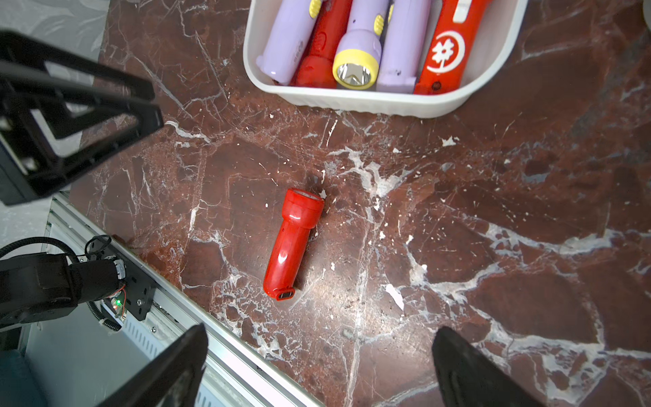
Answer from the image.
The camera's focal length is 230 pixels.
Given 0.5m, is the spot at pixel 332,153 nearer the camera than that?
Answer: Yes
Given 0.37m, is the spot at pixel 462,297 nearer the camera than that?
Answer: Yes
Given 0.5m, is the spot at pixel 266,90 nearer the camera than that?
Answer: Yes
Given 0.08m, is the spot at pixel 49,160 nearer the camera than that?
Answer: No
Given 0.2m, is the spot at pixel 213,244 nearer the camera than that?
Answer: No
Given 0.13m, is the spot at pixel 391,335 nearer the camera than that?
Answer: No
